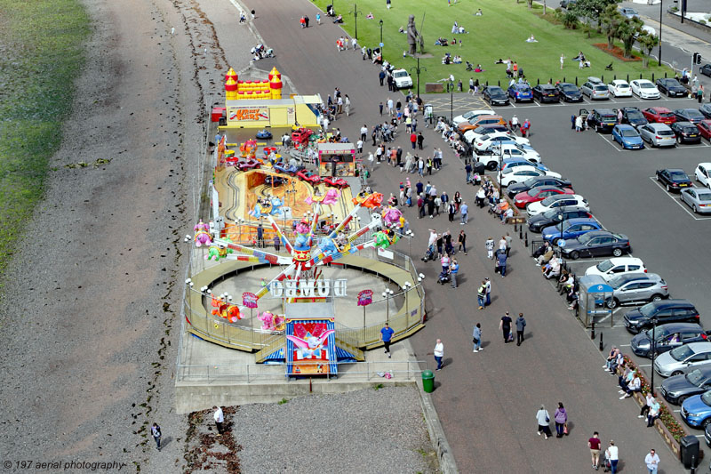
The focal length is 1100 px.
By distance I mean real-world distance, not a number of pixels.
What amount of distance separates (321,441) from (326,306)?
7056 mm

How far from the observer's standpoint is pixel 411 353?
169ft

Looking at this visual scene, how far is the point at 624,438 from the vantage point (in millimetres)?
44625

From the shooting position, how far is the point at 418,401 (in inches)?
1889

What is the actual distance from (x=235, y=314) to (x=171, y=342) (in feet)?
20.0

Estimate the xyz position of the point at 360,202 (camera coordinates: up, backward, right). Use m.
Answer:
(1.79, -56.56, 0.25)

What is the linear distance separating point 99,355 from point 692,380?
28.4 metres

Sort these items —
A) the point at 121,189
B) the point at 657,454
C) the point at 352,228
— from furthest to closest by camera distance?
the point at 121,189
the point at 352,228
the point at 657,454

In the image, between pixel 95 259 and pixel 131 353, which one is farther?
pixel 95 259

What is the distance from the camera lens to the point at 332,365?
49.3m

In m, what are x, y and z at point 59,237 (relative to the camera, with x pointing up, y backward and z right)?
(-0.06, -69.88, -18.88)

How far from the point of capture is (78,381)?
52844 millimetres

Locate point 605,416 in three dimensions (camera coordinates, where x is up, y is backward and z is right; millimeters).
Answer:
(-7555, -46156, 10529)

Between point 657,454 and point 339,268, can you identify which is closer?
point 657,454

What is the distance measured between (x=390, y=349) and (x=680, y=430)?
13789 mm

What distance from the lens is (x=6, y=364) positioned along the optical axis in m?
54.7

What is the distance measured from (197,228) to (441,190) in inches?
915

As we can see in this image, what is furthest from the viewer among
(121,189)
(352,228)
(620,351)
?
(121,189)

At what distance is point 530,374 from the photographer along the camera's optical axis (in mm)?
49438

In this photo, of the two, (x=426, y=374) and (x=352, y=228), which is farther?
(x=352, y=228)

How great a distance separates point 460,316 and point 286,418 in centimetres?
1194

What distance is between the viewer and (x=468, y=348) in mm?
51969

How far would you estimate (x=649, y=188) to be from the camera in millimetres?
72438
